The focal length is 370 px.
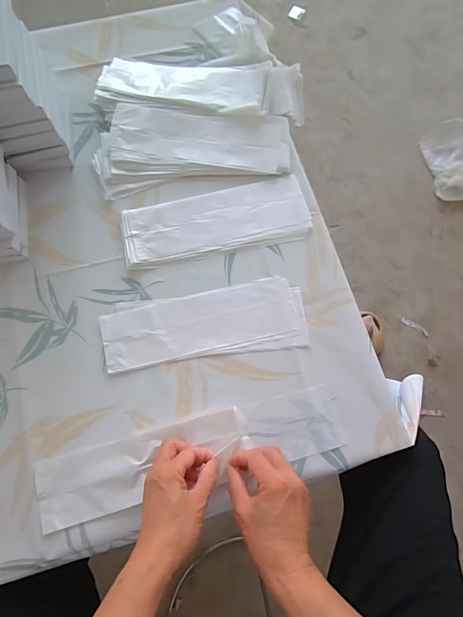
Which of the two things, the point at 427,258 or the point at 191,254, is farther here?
the point at 427,258

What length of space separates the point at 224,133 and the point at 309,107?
0.72 metres

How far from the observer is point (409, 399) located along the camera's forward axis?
504mm

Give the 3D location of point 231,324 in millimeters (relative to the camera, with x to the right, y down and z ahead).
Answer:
(0, 21, 474)

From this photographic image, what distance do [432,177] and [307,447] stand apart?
35.68 inches

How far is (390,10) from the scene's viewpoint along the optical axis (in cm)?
115.1

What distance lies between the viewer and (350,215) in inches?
39.99

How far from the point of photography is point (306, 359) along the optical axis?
466mm

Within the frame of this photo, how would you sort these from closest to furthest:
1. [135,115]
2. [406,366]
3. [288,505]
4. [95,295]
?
[288,505] → [95,295] → [135,115] → [406,366]

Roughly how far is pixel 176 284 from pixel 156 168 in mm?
178

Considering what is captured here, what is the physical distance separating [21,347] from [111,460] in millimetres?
183

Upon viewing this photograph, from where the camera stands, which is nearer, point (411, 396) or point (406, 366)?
point (411, 396)

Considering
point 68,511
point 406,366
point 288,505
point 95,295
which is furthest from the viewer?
point 406,366

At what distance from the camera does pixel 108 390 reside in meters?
0.45

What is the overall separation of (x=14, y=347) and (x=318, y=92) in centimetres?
110.1

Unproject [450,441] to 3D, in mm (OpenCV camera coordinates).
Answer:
(516, 313, 859)

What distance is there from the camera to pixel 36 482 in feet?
1.38

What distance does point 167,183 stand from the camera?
20.85 inches

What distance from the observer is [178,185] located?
528 mm

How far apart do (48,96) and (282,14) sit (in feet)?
3.39

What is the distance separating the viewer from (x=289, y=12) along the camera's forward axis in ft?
3.82

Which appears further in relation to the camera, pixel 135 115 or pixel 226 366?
pixel 135 115

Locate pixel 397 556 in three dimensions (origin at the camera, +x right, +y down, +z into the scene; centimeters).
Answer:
(19.3, 29.0, 42.6)
